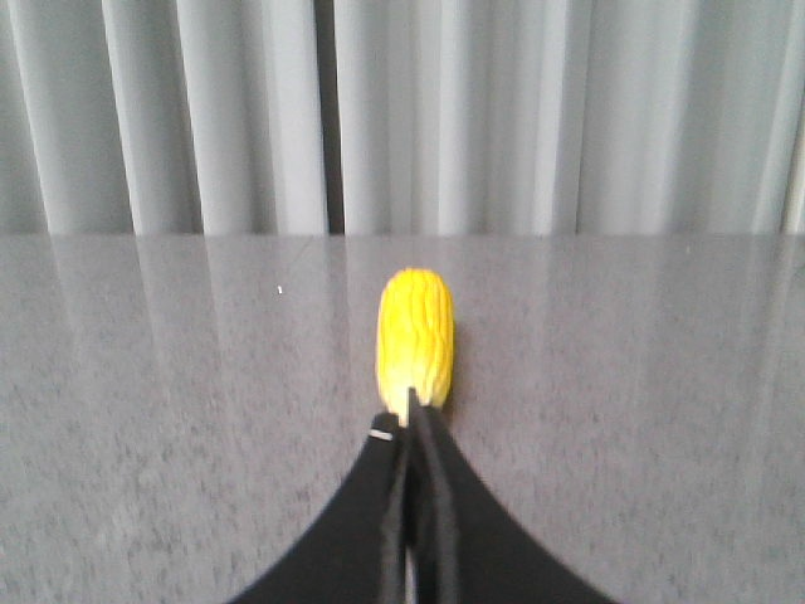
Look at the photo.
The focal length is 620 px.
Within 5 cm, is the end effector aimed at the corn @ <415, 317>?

No.

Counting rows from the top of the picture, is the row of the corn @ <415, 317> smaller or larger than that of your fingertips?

Smaller.

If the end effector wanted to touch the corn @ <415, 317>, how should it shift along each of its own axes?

Right by 0.6 cm; down by 7.8 cm; forward by 24.7 cm.

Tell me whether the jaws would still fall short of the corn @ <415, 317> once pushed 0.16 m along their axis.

Yes.

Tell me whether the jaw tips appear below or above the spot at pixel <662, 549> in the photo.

Above.

